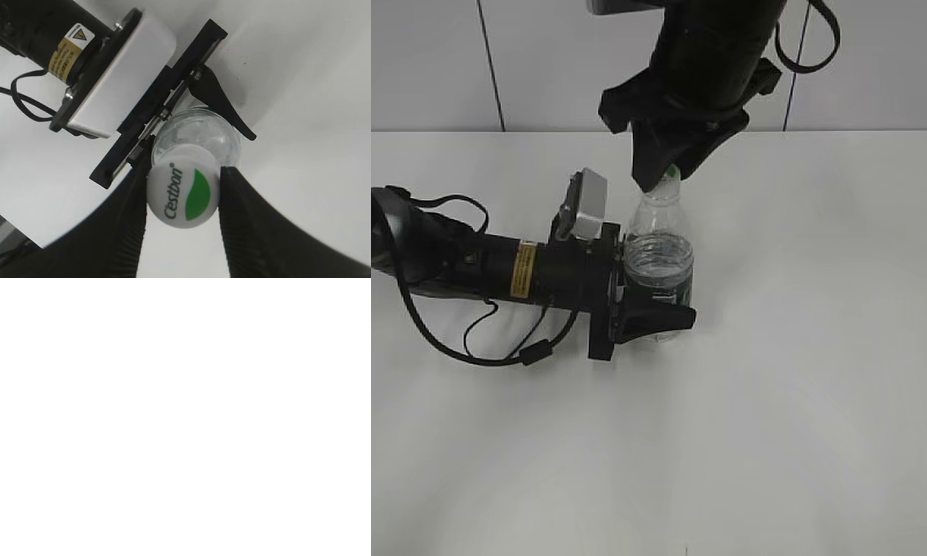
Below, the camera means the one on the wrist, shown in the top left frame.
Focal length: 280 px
how far away is the white cap at (184, 194) from the camera in this shot 10.2 cm
What is the true 3D distance from the white cap at (184, 194) to the spot at (153, 257)? 23.6 cm
The spot at (339, 200) and the spot at (232, 213): which is further from the camera? the spot at (339, 200)
